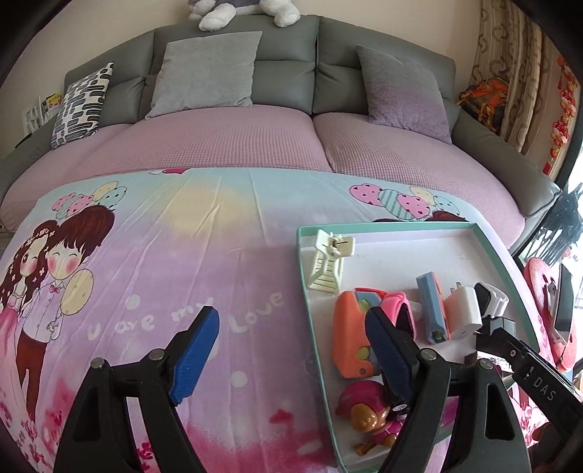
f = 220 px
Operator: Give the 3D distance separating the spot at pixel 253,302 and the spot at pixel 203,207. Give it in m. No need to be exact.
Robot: 0.15 m
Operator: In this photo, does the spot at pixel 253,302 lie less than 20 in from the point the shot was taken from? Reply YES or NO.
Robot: YES
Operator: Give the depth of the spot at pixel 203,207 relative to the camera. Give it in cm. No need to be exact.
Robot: 28 cm
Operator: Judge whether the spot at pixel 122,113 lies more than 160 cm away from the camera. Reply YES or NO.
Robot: NO
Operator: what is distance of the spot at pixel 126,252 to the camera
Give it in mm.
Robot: 216 mm
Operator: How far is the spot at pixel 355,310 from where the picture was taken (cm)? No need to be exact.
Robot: 16 cm
